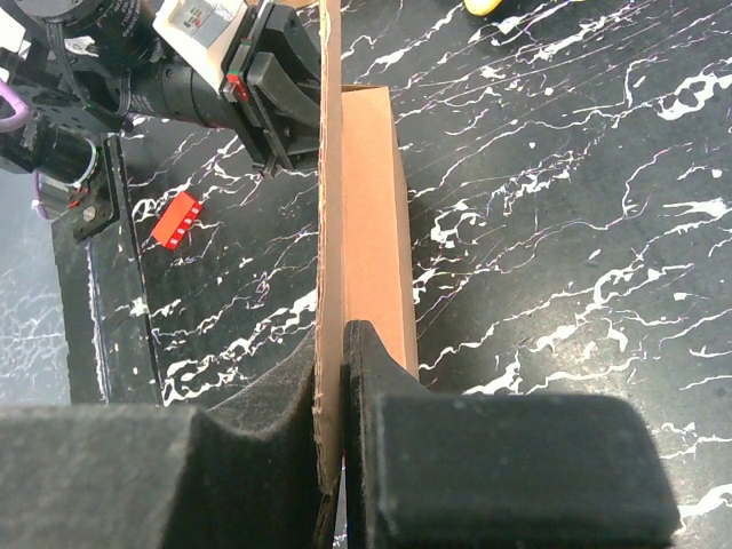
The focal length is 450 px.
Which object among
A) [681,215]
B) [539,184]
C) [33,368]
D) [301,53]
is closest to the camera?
[301,53]

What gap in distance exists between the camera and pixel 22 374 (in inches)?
21.31

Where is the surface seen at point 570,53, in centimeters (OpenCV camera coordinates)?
(16.8, -18.6, 36.7)

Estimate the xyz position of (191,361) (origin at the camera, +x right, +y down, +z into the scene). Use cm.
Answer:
(-17.3, 8.2, 44.4)

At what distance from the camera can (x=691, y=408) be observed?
283 mm

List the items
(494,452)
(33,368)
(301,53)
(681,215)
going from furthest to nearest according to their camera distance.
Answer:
1. (33,368)
2. (681,215)
3. (301,53)
4. (494,452)

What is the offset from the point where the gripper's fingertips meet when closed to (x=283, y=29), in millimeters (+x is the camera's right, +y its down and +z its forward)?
(-43, -168, 122)

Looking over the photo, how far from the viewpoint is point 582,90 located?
0.356 meters

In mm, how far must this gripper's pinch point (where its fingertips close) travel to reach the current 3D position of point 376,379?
59

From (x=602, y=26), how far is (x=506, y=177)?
14.6 cm

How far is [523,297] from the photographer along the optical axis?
338mm

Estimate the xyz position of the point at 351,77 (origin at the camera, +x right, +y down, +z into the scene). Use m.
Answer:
(-0.015, -0.201, 0.447)

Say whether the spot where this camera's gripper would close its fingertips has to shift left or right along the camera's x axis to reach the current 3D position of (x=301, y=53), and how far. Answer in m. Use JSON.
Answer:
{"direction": "left", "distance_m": 0.034}

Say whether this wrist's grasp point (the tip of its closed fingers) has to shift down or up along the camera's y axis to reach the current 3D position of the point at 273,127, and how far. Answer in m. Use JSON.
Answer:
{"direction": "up", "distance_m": 0.118}

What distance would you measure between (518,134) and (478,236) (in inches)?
3.61

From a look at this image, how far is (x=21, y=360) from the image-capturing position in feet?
1.799

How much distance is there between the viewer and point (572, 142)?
35.0cm

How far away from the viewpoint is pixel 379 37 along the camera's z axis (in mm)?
447

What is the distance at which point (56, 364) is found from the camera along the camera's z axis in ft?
1.705

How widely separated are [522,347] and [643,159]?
6.46 inches

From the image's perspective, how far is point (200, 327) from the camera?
1.473 ft

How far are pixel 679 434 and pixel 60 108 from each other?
1.565ft

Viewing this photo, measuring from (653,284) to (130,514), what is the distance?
0.350 meters

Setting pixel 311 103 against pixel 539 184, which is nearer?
pixel 311 103

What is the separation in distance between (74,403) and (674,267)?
1.916 ft

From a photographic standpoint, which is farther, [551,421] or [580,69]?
[580,69]

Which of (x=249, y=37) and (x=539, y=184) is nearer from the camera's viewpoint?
(x=249, y=37)
